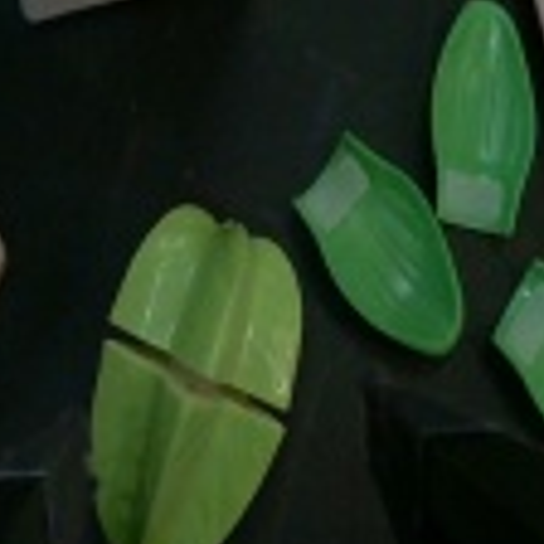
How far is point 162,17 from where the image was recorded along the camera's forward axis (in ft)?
0.805

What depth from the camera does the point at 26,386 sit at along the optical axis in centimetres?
22.1

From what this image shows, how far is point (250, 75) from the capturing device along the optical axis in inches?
9.68

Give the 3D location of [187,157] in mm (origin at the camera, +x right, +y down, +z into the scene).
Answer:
(-27, -27, 239)

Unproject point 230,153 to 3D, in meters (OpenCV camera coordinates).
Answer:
(-0.013, -0.028, 0.241)

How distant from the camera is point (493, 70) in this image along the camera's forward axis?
241 millimetres

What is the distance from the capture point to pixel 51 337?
225 millimetres

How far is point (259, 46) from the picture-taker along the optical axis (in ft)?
0.813

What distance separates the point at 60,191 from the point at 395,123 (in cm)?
10.7

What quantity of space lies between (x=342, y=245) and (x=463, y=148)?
0.145ft

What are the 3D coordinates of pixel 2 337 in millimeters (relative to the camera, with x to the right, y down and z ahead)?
(-81, 15, 223)

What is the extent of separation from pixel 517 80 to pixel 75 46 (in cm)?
13.8

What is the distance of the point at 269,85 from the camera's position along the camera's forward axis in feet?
0.808

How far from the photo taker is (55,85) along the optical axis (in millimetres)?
237

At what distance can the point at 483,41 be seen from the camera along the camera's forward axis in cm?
24.2
